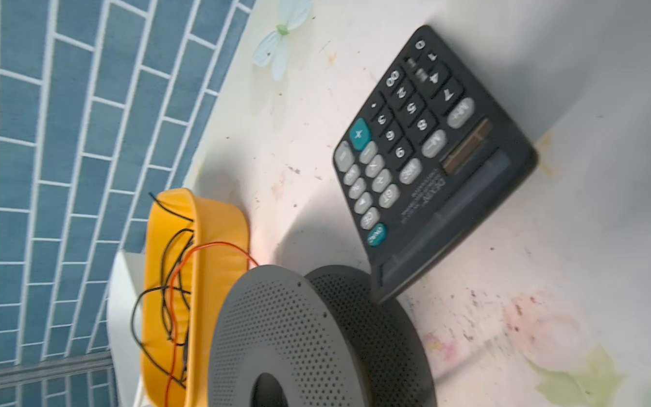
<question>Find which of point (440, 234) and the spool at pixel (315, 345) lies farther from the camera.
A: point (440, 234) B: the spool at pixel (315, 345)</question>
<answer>B</answer>
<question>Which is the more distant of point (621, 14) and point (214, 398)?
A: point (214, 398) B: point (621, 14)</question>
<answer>A</answer>
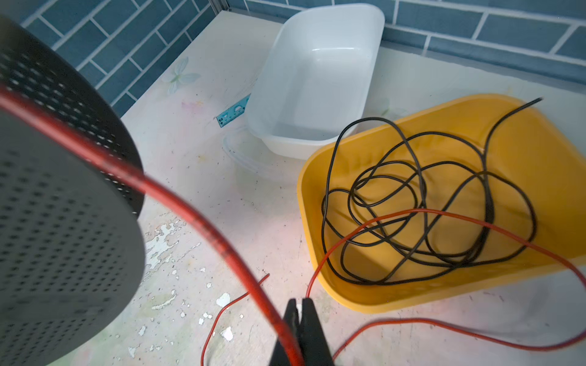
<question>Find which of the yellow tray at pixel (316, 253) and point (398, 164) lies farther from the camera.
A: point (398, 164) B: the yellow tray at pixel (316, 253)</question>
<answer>A</answer>
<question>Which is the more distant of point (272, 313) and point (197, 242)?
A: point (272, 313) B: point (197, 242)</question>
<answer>B</answer>
